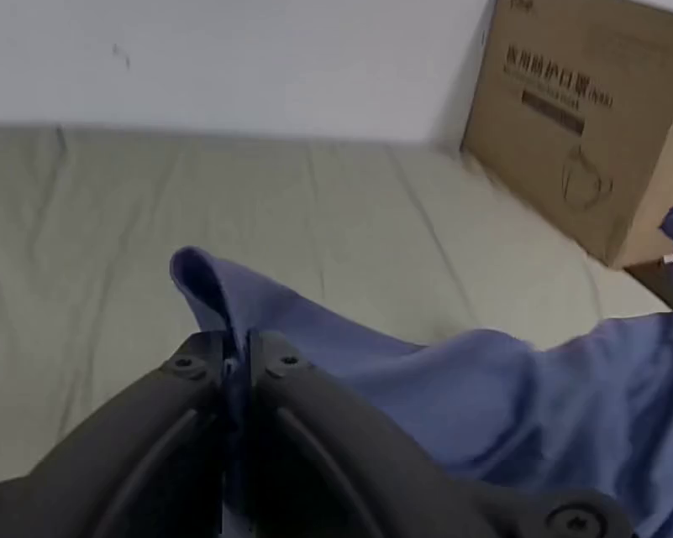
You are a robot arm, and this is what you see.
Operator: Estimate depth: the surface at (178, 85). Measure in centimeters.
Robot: 95.6cm.
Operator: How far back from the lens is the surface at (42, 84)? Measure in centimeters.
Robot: 84.1cm.
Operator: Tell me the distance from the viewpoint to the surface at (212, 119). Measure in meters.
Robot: 1.033m.
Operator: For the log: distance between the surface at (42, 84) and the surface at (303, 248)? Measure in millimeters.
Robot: 690mm.
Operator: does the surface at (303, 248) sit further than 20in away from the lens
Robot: Yes.
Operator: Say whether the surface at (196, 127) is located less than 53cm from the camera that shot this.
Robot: No.
